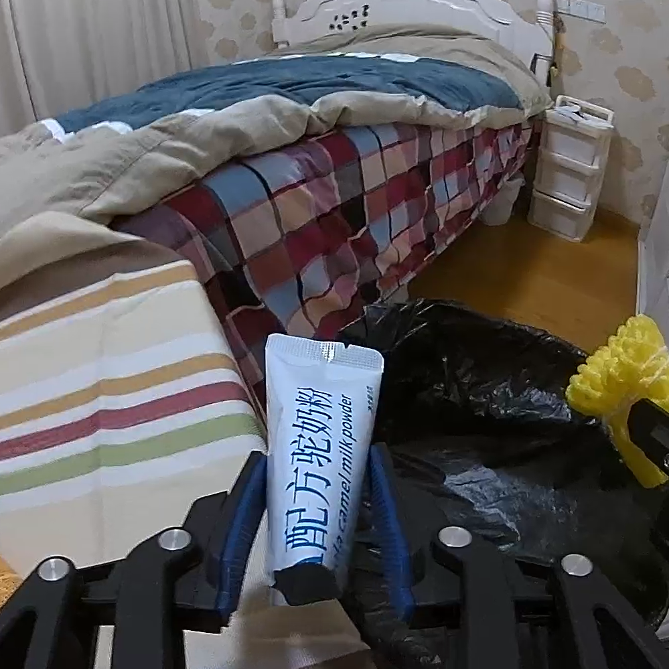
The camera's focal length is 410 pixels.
Q1. quick check: the roll or the striped tablecloth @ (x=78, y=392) closer to cam?
A) the striped tablecloth B) the roll
A1. B) the roll

Q2. How wide must the gripper open to fit around the white camel milk powder sachet?
A) 1.0 inches B) 0.5 inches C) 1.8 inches
A2. A) 1.0 inches

Q3. What's the depth of the white camel milk powder sachet in this frame?
A) 8.9 inches B) 19.2 inches C) 4.1 inches
A3. C) 4.1 inches

Q4. Say how far the striped tablecloth is from the roll @ (x=647, y=389).
A) 10.0 inches B) 67.6 inches C) 35.8 inches D) 18.9 inches
A4. A) 10.0 inches

Q5. Tell me how far it is between the white camel milk powder sachet @ (x=320, y=439) and the bin @ (x=479, y=392).
A) 5.3 inches B) 9.4 inches C) 3.0 inches D) 1.7 inches
A5. B) 9.4 inches

Q6. Give the depth of the bin relative to the camera.
A) 12.0 inches B) 6.0 inches C) 47.2 inches D) 23.8 inches
A6. A) 12.0 inches

